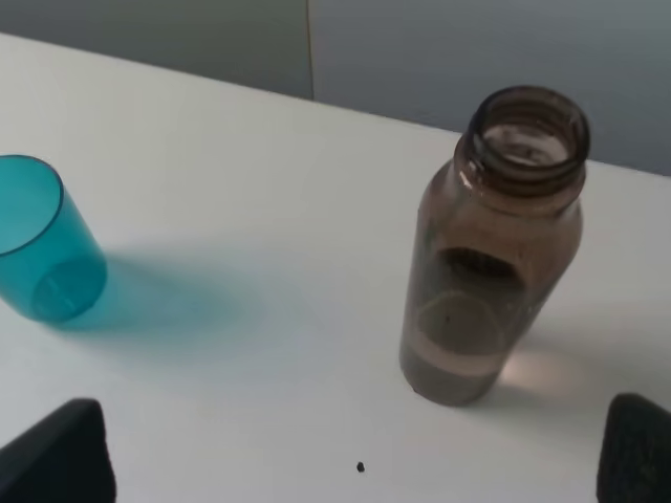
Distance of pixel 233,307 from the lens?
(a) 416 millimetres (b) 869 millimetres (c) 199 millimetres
a
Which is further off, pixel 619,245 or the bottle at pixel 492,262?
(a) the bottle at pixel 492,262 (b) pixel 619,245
b
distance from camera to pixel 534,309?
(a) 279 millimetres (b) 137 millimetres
a
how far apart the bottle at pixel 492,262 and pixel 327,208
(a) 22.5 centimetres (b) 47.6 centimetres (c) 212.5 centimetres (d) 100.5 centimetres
a
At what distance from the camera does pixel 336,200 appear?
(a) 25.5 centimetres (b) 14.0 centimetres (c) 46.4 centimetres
c
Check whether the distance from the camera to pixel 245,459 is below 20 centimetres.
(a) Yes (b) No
b
